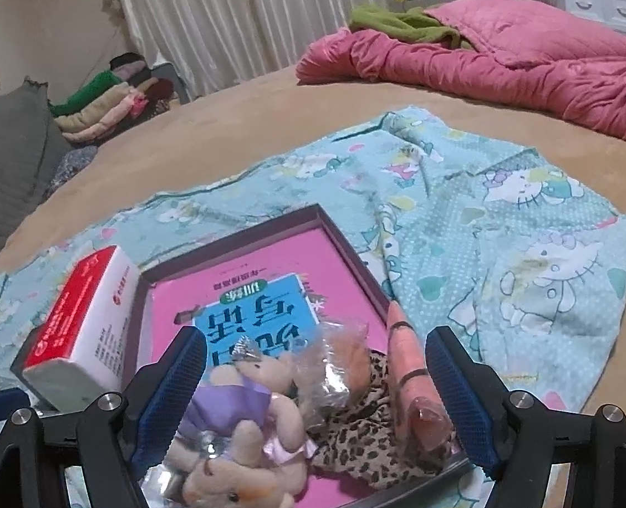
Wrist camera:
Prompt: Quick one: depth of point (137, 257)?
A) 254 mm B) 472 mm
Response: B)

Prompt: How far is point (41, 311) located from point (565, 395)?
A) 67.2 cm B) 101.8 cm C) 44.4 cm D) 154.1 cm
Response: A)

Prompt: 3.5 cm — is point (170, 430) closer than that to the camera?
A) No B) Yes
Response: A)

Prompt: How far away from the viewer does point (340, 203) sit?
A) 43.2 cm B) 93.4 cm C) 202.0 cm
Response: A)

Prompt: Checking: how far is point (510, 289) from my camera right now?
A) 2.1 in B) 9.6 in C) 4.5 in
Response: B)

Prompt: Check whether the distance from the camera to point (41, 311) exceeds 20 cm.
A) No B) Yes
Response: B)

